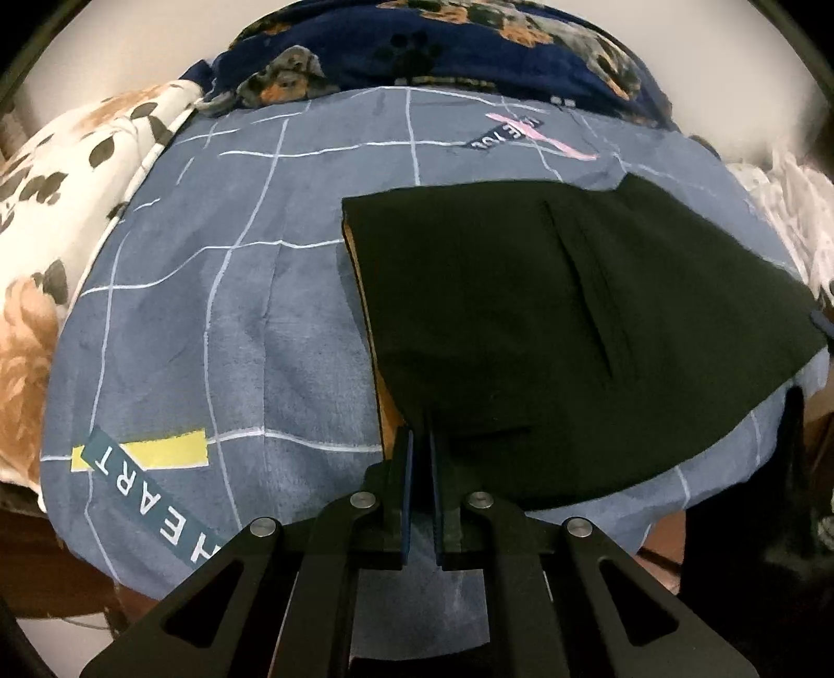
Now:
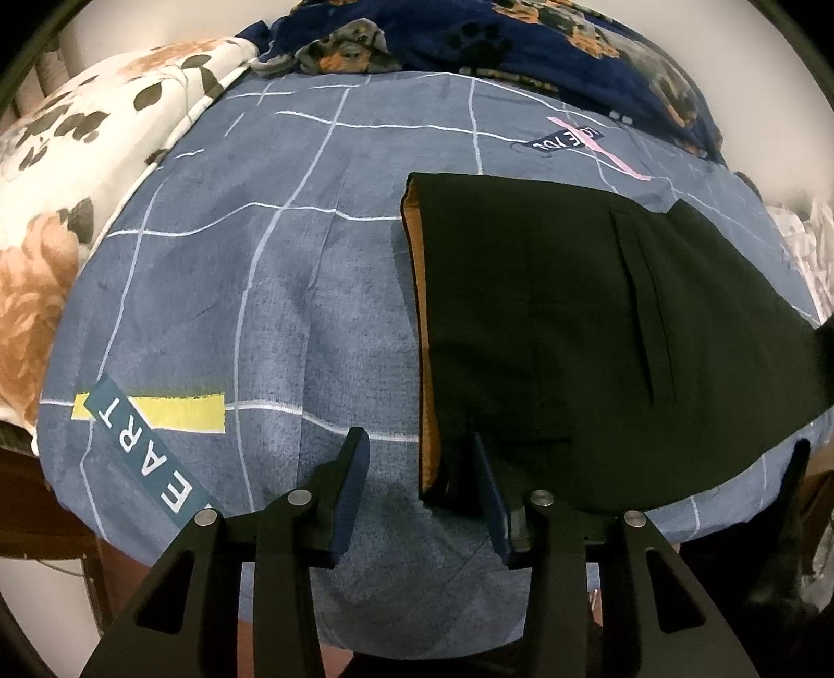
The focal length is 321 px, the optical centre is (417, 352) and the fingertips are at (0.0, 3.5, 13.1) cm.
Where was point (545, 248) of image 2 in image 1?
[478, 248]
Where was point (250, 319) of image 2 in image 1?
[213, 358]
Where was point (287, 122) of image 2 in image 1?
[233, 162]
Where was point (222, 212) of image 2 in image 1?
[182, 259]
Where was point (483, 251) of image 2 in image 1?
[416, 262]
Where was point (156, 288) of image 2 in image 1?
[131, 340]
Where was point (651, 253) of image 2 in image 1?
[593, 233]
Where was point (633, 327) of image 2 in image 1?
[581, 310]
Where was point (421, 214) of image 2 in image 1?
[354, 236]
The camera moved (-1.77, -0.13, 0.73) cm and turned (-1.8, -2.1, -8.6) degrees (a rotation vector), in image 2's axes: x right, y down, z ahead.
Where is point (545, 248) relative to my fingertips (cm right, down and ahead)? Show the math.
In image 1: (478, 248)
Lens distortion: too large to triangulate
Depth by eye: about 13.7 cm
Right of the camera: about 6.0 cm
Down from the camera: about -4.9 cm
From the fingertips = (right, down, depth) - fingertips = (6.0, -4.9, 13.7) - (0.0, 3.5, 13.1) = (6.0, -8.4, 0.6) cm
Between the fingers? no
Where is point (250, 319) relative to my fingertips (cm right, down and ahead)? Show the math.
In image 1: (213, 358)
Lens distortion: too large to triangulate
Depth by eye: about 14.3 cm
Right of the camera: about -8.3 cm
Down from the camera: about -1.6 cm
From the fingertips = (right, down, depth) - fingertips = (-8.3, -1.6, 14.3) - (0.0, 3.5, 13.1) = (-8.3, -5.1, 1.2) cm
Between the fingers? no
